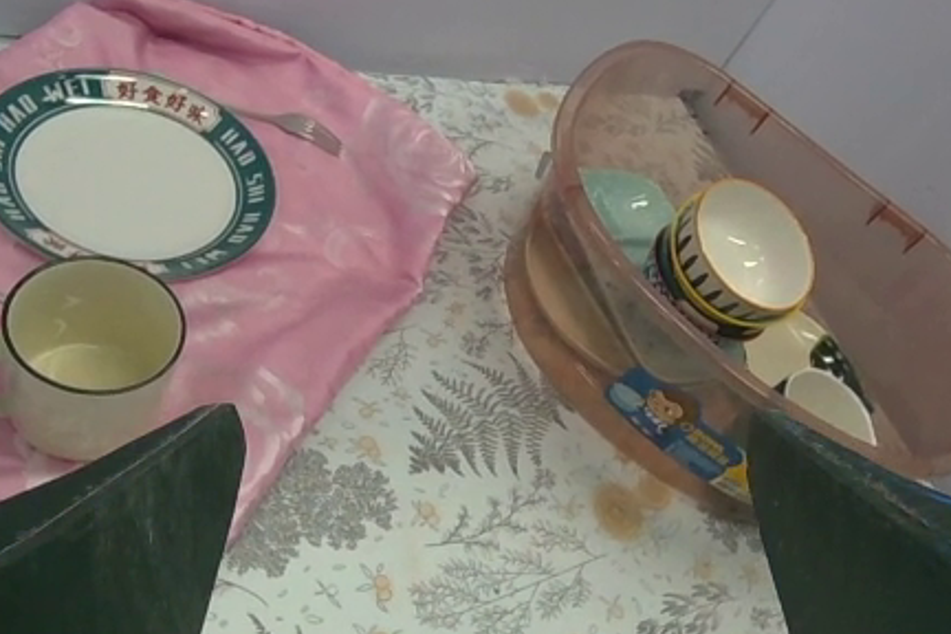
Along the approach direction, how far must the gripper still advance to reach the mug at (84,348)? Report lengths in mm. Approx. 236 mm.
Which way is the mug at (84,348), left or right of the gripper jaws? Left.
